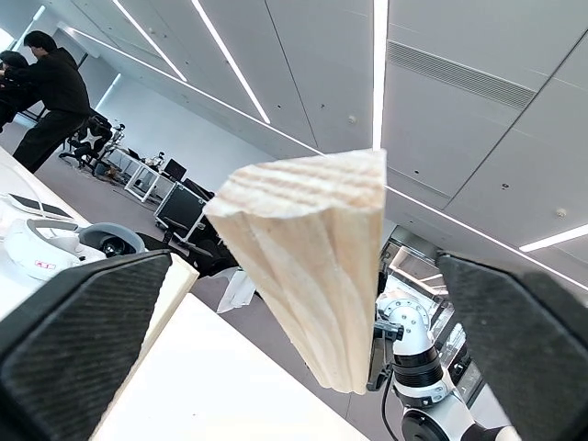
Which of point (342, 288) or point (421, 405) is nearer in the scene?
point (342, 288)

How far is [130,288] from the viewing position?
70mm

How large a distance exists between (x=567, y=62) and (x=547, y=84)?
189mm

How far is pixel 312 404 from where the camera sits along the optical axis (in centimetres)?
67.3

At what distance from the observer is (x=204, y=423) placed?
42.6 centimetres

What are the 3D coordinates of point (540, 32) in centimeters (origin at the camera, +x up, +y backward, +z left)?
(115.2, -150.5, -132.9)

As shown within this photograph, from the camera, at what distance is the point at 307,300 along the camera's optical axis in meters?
0.105

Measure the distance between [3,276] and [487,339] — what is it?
67.0 centimetres

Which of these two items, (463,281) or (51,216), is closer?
(463,281)

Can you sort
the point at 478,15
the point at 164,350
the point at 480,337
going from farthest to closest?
the point at 478,15, the point at 164,350, the point at 480,337

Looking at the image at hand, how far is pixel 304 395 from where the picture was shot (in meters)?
0.691

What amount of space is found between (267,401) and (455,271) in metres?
0.609

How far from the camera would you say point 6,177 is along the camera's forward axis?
2.772ft

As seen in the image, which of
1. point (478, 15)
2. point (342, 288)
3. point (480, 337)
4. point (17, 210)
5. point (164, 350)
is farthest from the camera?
point (478, 15)

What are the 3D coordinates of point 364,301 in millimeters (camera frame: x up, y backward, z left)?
(-22, -100, -23)

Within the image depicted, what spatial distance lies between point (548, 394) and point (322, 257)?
0.057m

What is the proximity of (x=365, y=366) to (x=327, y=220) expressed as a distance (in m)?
0.118

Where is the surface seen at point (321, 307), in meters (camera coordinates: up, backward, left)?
(-0.025, -0.106, -0.008)

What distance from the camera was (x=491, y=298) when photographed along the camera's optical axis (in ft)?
0.218

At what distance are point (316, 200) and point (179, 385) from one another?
1.677 ft

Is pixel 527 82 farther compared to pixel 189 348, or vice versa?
pixel 527 82

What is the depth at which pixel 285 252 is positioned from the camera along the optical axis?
0.283 feet

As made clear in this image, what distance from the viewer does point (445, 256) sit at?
0.085 metres
